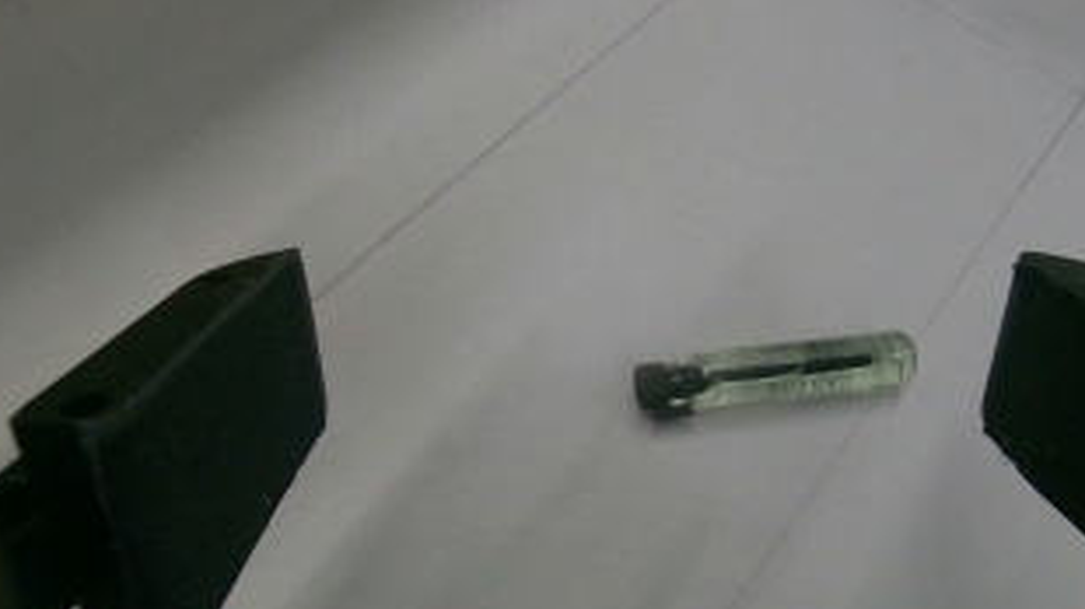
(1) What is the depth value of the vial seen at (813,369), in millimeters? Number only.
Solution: 138
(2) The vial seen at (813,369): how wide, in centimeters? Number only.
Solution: 1.0
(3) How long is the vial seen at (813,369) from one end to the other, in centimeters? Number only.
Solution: 5.3
